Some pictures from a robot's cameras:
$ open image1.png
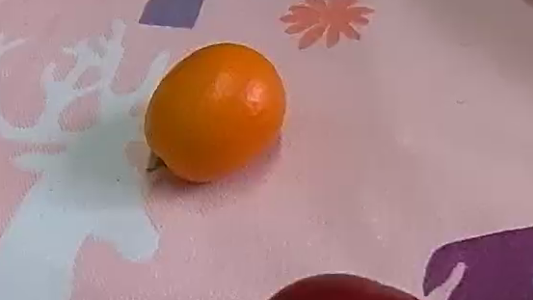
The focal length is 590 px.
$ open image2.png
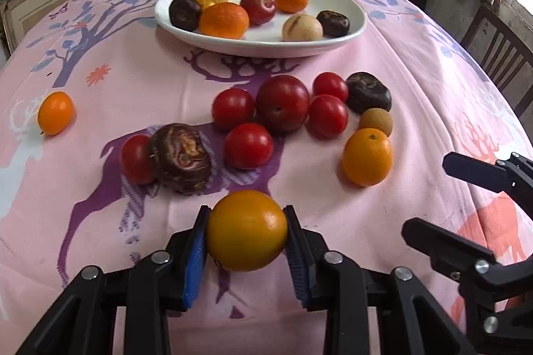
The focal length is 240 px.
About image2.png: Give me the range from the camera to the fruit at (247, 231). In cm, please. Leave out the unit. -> 9.3
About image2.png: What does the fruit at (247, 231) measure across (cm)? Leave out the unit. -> 3.6
